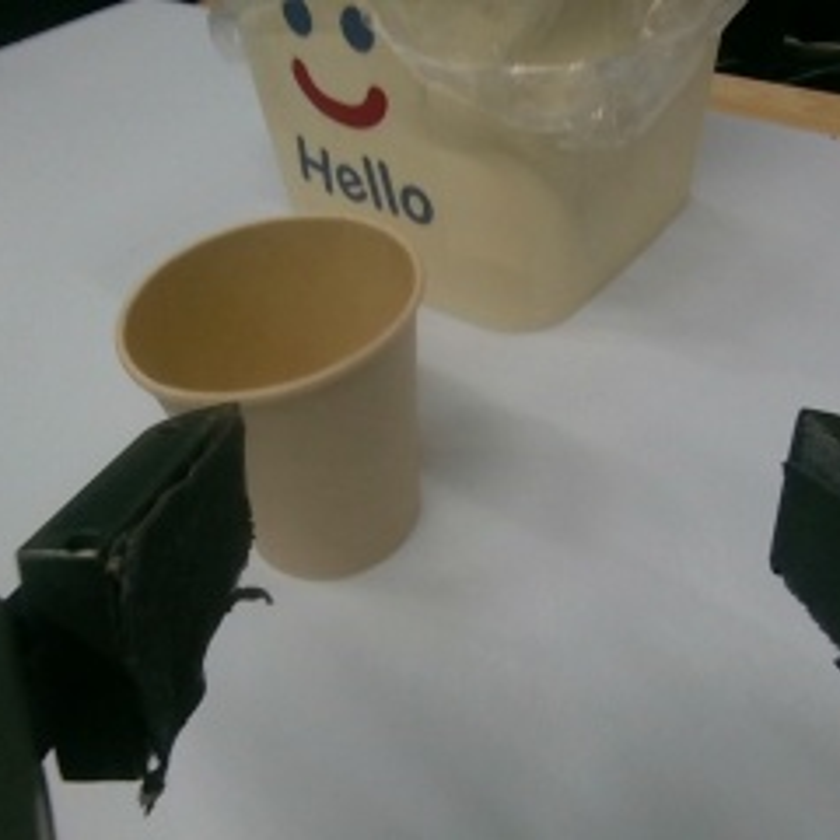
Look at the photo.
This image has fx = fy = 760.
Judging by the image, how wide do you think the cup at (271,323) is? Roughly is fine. approximately 6 cm
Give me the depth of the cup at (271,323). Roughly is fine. approximately 22 cm
